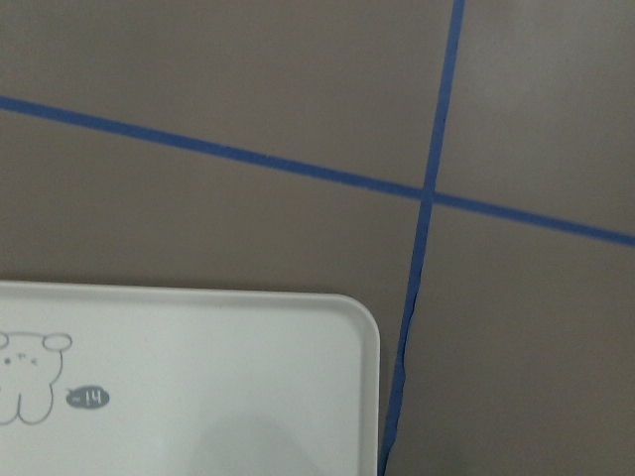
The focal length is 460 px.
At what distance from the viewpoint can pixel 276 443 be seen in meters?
0.315

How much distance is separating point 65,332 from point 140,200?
0.100 m

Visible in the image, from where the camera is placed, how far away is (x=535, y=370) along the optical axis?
1.129ft

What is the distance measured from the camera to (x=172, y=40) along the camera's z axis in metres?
0.330

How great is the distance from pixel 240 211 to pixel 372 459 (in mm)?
198

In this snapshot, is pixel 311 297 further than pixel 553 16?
No

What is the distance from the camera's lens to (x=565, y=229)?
13.94 inches

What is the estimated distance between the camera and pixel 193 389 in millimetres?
311

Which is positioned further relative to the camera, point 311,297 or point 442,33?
point 442,33

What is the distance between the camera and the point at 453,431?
1.095 feet

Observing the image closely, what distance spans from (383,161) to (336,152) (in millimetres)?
35

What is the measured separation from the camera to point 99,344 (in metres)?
0.307

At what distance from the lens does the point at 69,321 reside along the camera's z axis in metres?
0.306

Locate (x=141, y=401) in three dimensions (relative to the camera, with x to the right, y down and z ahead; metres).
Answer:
(-0.117, 0.107, 0.306)

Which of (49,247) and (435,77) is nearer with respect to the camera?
(49,247)

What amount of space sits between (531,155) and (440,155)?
2.88 inches

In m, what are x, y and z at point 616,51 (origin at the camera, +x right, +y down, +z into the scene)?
(0.241, -0.153, 0.370)

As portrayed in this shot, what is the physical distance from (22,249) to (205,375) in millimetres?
149

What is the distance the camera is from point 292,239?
329 mm

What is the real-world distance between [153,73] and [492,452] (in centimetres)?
36.7

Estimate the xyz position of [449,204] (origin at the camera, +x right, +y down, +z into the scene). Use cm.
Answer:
(9.8, -2.7, 34.5)
